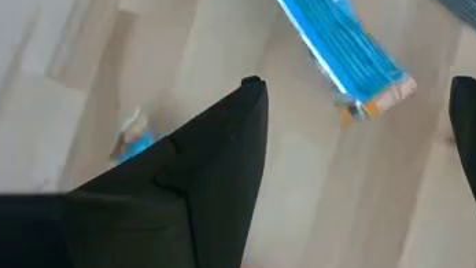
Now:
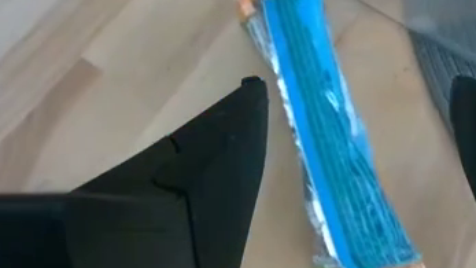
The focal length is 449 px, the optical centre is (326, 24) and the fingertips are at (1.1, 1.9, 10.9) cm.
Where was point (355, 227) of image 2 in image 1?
[353, 66]
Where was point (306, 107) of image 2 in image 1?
out of view
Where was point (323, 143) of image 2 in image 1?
[311, 15]
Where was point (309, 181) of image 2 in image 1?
[308, 46]
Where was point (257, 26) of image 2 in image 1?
out of view
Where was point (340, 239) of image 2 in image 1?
[345, 78]
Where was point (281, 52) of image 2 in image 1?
out of view
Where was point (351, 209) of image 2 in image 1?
[346, 55]
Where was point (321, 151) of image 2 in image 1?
[311, 20]
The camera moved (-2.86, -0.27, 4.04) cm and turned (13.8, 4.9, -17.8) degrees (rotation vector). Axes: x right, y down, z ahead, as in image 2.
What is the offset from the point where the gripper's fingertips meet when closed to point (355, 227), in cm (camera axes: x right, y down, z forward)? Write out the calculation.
In image 1: (353, 66)
Lens distortion: small
With the camera's turn undone = (353, 66) rotated by (-13.8, -4.9, 17.8) degrees = (283, 179)
Parallax in x = 283 − 355 = -72 px
Pixels from centre = 283 − 326 = -43 px
Depth = (focal length × move right − pixels from centre × move ahead) ÷ parallax = (449 × (-2.86) − (-43) × 4.04) ÷ (-72) = (-1284.14 − (-173.72)) ÷ (-72) = -1110.42 ÷ (-72) = 15.4 cm
Right of the camera = (x − centre x) × depth ÷ focal length = (355 − 326) × 15.4 ÷ 449 = 1.0 cm
Down from the camera = (y − centre y) × depth ÷ focal length = (227 − 24) × 15.4 ÷ 449 = 7.0 cm
Offset = (right, down, depth) − fingertips = (1.0, 7.0, 15.4) − (1.1, 1.9, 10.9) = (-0.1, 5.1, 4.5) cm
Between the fingers? no
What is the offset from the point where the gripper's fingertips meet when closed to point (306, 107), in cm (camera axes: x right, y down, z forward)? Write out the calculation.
In image 1: out of view, so can't triangulate
Estimated depth ≈ 16.6 cm
Right of the camera = (x − centre x) × depth ÷ focal length = (306 − 326) × 16.6 ÷ 449 = -0.7 cm
Down from the camera = (y − centre y) × depth ÷ focal length = (107 − 24) × 16.6 ÷ 449 = 3.1 cm
Offset = (right, down, depth) − fingertips = (-0.7, 3.1, 16.6) − (1.1, 1.9, 10.9) = (-1.8, 1.2, 5.7) cm
Between the fingers? no
